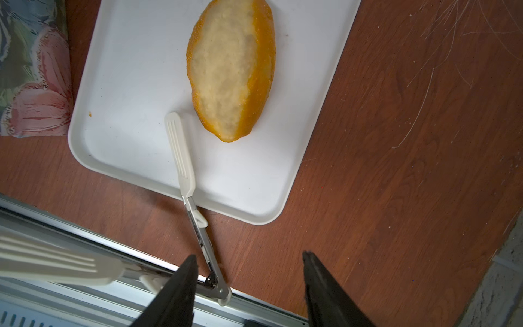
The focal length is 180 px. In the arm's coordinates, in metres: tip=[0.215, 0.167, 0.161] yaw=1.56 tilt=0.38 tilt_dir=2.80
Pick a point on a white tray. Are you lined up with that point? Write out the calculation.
White tray: at (135, 86)
Spot straight below the gripper: (239, 188)
Gap right in the picture ≈ -0.121 m
Gap up in the picture ≈ 0.116 m
Picture right, in the arm's axes = (cos(yaw), sin(yaw)) = (cos(1.56), sin(1.56)) = (0.011, 1.000)
Picture up, in the arm's axes = (-sin(yaw), cos(yaw)) = (-1.000, 0.011)
Move = gap right · picture right + gap up · picture up = -0.121 · (0.011, 1.000) + 0.116 · (-1.000, 0.011) = (-0.117, -0.120) m
New position = tip + move = (0.215, 0.167) + (-0.117, -0.120) = (0.098, 0.047) m
Distance to move = √((-0.117)² + (-0.120)²) = 0.168 m
Lined up (within 0.02 m)? 0.168 ≥ 0.02, so no
